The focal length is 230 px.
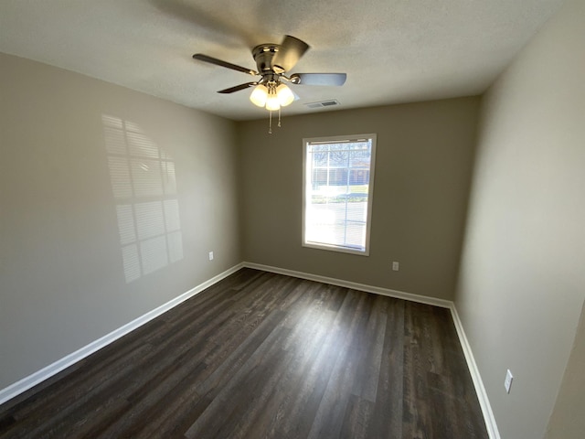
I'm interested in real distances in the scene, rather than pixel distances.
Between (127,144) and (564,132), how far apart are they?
3082 mm

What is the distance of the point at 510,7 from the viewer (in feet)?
3.74

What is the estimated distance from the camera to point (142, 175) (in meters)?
2.41

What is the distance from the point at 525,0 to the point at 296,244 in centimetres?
307

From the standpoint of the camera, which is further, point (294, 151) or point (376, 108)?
point (294, 151)

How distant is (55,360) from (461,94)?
14.4 feet

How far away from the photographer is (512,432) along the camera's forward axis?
1219 mm

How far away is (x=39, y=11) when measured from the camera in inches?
46.1

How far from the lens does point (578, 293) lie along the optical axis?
2.80ft

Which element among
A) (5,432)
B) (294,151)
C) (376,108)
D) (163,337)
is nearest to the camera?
(5,432)

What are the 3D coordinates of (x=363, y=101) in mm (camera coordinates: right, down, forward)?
(804, -1333, 2646)

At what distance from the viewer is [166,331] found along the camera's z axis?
2402mm

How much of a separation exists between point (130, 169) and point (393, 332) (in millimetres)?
3101

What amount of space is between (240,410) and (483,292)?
2.01 m

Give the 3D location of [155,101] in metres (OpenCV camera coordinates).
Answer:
(-1.45, -1.25, 2.48)

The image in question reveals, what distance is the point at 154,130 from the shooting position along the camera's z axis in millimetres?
2488

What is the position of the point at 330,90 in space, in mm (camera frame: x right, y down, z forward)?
(368, -1255, 2262)

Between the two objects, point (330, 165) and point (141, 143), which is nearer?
point (141, 143)

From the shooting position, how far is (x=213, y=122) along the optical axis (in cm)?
321

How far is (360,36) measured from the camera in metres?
1.39

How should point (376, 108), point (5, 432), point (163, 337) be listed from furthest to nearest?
point (376, 108) > point (163, 337) > point (5, 432)

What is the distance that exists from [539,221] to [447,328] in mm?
1742

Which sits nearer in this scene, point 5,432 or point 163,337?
point 5,432
